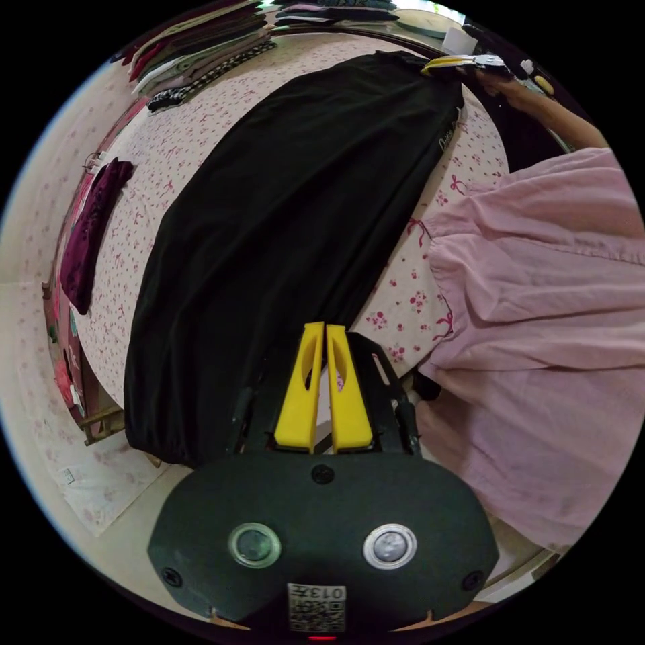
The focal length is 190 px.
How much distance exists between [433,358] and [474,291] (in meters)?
0.107

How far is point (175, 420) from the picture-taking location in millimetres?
254

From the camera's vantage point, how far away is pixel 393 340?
234 mm

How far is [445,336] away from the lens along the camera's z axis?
229mm

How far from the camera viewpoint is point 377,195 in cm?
20.3

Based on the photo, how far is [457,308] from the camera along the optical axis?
0.724 feet

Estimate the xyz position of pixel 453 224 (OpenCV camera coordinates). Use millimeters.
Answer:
(173, -140, 199)

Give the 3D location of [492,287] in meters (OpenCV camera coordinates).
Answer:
(0.225, -0.054, 0.191)

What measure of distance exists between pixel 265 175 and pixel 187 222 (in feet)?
0.459

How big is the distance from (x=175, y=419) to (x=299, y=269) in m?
0.341

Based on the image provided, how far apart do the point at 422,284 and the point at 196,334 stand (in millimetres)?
325

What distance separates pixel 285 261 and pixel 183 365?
227 millimetres

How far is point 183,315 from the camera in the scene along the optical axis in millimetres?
241

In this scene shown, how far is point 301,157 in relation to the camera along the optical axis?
0.204 m

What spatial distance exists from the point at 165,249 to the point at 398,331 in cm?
36.9

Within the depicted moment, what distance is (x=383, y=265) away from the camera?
222 millimetres

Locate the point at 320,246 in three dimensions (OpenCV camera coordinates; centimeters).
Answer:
(-0.7, -9.8, 21.7)

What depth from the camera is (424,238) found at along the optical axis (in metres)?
0.215
